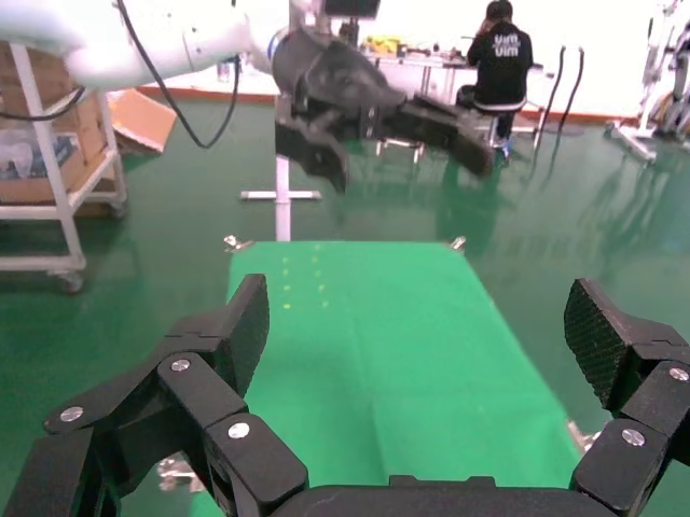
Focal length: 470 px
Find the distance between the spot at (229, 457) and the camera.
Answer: 7.9 cm
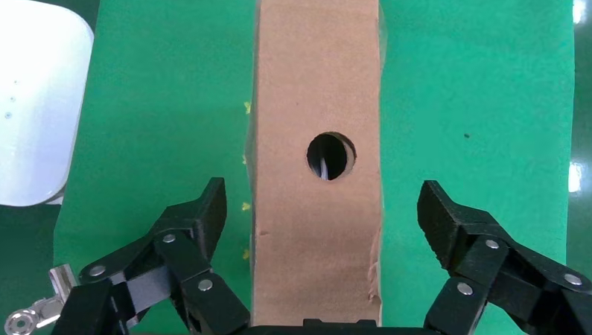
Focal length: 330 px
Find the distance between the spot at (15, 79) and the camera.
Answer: 41.9 cm
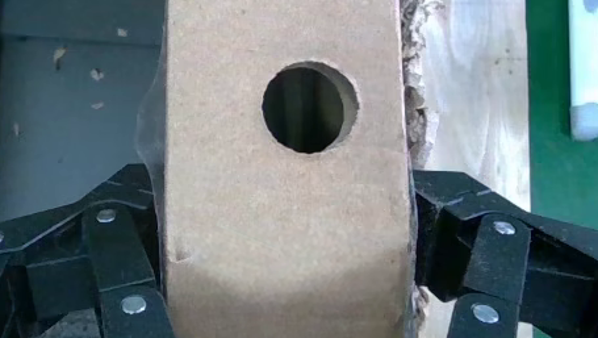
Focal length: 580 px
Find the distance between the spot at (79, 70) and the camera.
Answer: 43.8 cm
